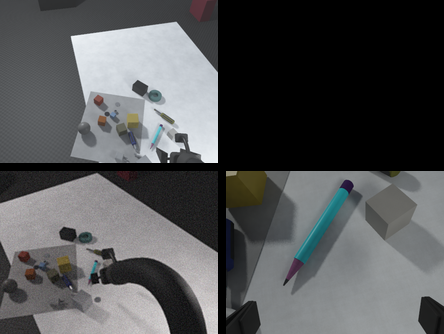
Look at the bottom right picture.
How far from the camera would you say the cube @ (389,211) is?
Approximately 16.0 centimetres
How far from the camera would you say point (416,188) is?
Approximately 20.3 centimetres
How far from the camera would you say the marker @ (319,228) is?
Approximately 18.7 centimetres
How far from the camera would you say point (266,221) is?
Approximately 21.6 centimetres
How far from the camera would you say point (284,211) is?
Approximately 21.9 centimetres
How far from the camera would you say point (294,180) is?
Approximately 23.7 centimetres
